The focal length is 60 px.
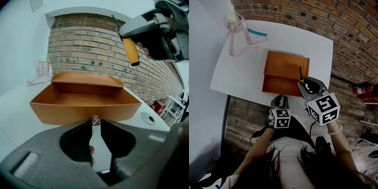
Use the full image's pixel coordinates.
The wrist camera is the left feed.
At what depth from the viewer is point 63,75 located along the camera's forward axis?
197mm

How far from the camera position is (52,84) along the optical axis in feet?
0.48

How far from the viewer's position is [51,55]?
1.413 feet

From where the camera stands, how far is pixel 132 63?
3.70 inches

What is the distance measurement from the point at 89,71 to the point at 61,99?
1.473ft

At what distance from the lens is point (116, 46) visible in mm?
430

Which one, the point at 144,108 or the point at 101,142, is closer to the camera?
the point at 101,142

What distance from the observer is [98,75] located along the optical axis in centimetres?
28.6

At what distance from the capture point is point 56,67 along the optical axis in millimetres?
494

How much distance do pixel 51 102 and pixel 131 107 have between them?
227 mm

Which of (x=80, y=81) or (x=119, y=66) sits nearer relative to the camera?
(x=80, y=81)

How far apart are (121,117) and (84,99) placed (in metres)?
0.13

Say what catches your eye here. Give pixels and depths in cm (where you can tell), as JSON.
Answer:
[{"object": "drawer", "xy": [84, 100], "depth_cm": 19.4}, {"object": "small knob", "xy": [96, 119]}]

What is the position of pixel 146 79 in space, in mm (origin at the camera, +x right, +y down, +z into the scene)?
(746, -214, 607)

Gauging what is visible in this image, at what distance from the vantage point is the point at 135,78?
0.59m

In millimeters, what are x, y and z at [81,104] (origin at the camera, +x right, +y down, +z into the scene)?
(-42, 31, 175)

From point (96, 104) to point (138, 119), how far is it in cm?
14.8

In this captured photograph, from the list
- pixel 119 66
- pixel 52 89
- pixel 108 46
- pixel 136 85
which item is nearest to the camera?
pixel 52 89
